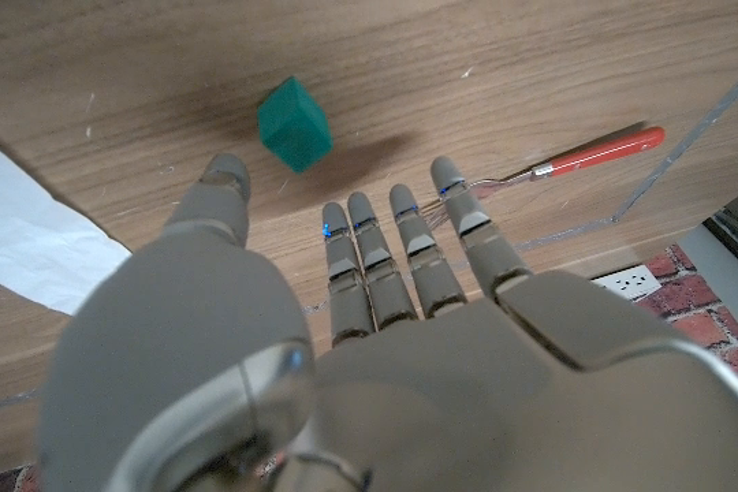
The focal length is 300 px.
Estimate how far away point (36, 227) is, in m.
0.174
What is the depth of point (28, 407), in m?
0.364
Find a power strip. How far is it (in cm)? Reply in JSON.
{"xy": [632, 282], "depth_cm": 53.4}
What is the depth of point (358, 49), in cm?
14.8
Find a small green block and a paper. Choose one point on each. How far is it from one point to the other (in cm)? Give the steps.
Small green block: at (291, 118), depth ≈ 14.1 cm
Paper: at (6, 231), depth ≈ 17.2 cm
Offset across the image ≈ 17.5 cm
Depth offset = 17.2 - 14.1 = 3.1 cm
Total distance = √(offset across the image² + depth offset²) = √(17.5² + 3.1²) = 17.8 cm
